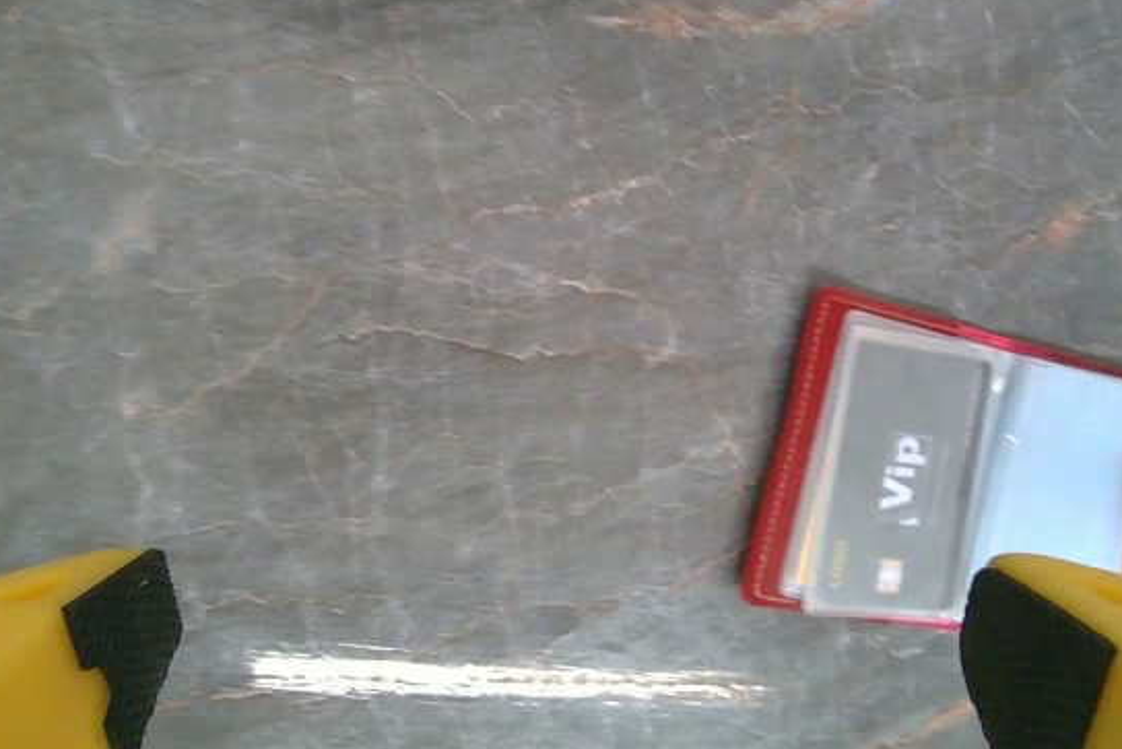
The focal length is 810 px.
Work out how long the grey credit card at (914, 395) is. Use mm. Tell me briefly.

It measures roughly 90 millimeters.

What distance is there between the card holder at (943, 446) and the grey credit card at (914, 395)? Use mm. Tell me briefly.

Approximately 21 millimeters.

